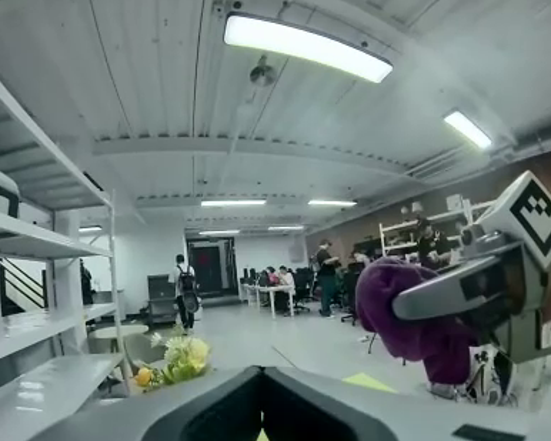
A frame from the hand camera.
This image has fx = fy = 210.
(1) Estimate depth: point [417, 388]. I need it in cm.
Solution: 144 cm.
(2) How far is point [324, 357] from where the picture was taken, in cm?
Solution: 241 cm.
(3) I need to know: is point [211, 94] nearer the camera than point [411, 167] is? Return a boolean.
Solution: True
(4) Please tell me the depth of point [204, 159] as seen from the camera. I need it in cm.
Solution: 306 cm.
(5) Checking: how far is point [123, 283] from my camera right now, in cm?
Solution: 417 cm.
